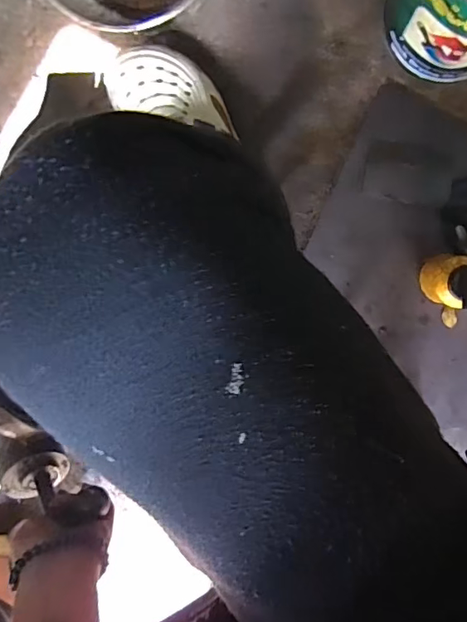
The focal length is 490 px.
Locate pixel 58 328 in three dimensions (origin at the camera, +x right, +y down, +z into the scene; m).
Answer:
(-0.071, 0.007, 0.208)

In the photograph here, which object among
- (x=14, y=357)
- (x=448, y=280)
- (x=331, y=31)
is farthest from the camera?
(x=331, y=31)

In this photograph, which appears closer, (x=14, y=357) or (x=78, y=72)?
(x=14, y=357)

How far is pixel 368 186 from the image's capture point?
24.19 inches

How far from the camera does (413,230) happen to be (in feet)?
2.028

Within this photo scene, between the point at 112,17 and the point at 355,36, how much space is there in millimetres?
319

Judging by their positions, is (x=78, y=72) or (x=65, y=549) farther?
(x=78, y=72)

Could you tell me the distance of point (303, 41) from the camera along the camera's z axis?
2.021 ft

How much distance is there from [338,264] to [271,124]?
8.01 inches

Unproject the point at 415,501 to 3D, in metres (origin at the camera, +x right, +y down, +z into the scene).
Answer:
(0.095, 0.098, 0.247)

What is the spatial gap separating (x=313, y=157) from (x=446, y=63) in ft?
0.623

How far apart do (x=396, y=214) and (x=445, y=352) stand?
19.9cm

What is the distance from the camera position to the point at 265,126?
632mm

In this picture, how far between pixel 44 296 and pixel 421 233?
21.09 inches

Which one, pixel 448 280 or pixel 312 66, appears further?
pixel 312 66

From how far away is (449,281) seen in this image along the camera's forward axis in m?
0.549

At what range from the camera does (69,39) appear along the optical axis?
0.665m

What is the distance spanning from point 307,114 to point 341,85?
0.187 ft

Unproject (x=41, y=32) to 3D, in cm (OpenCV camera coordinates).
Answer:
(-25.4, -37.5, 66.8)

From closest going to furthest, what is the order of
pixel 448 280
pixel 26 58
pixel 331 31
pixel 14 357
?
pixel 14 357
pixel 448 280
pixel 331 31
pixel 26 58

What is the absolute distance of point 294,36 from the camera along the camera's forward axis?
0.616 m

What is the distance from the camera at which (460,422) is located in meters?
0.647

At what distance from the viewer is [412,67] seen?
1.924ft
